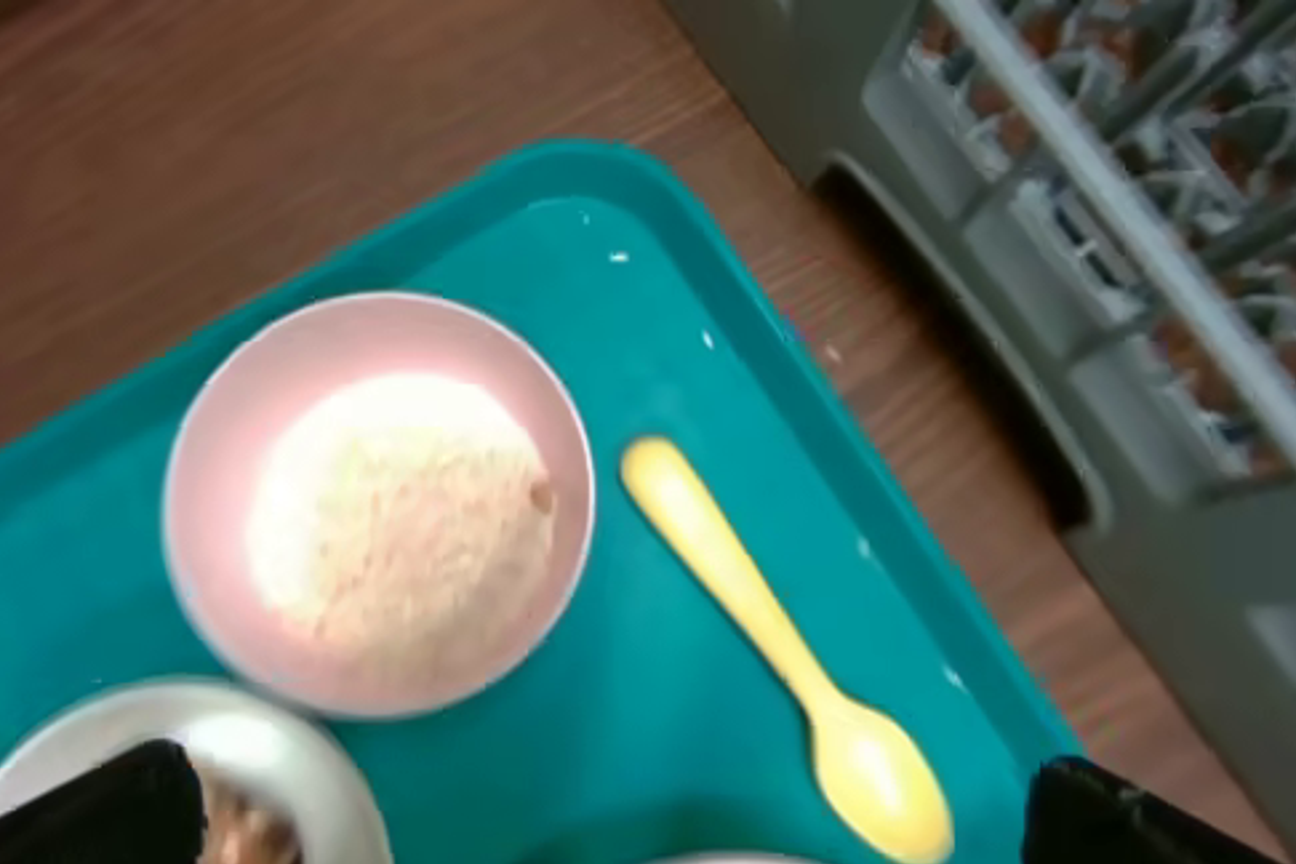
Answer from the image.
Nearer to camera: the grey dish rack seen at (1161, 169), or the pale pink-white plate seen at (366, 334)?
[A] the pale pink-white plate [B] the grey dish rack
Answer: A
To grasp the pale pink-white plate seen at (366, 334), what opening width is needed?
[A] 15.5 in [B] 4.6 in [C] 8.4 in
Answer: B
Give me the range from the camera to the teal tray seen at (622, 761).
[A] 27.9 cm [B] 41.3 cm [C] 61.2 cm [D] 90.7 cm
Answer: A
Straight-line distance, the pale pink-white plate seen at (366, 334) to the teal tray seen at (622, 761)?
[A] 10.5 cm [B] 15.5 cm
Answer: B
